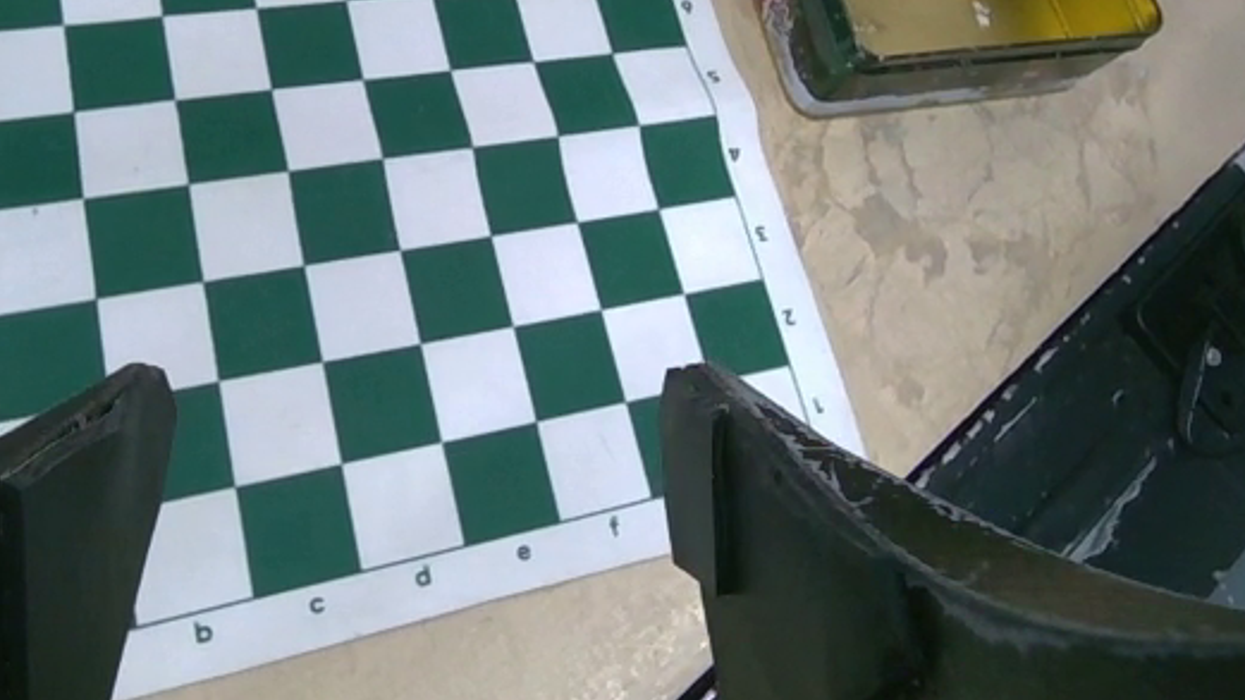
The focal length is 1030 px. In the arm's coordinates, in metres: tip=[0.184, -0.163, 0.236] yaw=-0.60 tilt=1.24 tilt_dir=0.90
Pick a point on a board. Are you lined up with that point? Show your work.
Board: at (359, 185)
Spot straight below the gripper: (313, 535)
Gap right in the picture ≈ 0.008 m
Gap up in the picture ≈ 0.130 m
Picture right, in the arm's axes = (cos(yaw), sin(yaw)) = (cos(-0.60), sin(-0.60)) = (0.825, -0.565)
Picture up, in the arm's axes = (-sin(yaw), cos(yaw)) = (0.565, 0.825)
Move = gap right × picture right + gap up × picture up = 0.008 × (0.825, -0.565) + 0.130 × (0.565, 0.825) = (0.080, 0.103) m
Target = tip + move = (0.184, -0.163) + (0.080, 0.103) = (0.264, -0.060) m
Distance to move = √(0.080² + 0.103²) = 0.130 m
Lined up (within 0.02 m)? 0.130 ≥ 0.02, so no
